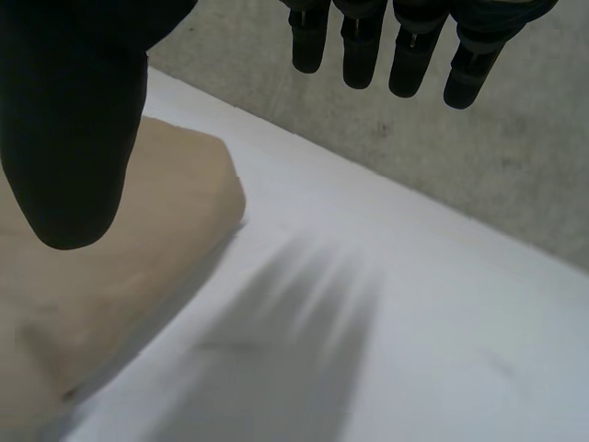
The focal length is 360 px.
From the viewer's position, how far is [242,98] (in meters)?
0.71

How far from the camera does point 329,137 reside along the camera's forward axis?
0.67 metres

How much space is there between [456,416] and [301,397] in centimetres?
10.3

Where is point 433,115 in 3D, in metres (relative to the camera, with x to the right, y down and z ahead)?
(0.234, -0.168, 0.593)

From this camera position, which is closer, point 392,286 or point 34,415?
point 34,415

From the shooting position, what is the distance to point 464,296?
35.8 centimetres

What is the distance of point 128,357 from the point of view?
186mm

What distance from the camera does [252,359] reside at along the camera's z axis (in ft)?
0.68

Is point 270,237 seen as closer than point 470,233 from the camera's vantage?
Yes

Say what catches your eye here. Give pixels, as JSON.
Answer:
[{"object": "shorts", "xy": [110, 266]}]

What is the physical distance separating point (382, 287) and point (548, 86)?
43.9cm

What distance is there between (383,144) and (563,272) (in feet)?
1.13

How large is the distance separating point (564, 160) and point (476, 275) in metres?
0.29

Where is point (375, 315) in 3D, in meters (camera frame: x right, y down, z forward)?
(0.066, 0.076, 0.282)

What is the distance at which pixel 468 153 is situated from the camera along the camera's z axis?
59.1 cm

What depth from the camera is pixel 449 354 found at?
27.3 centimetres

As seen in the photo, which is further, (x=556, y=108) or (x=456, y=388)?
(x=556, y=108)

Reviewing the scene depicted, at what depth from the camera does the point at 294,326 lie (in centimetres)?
24.3
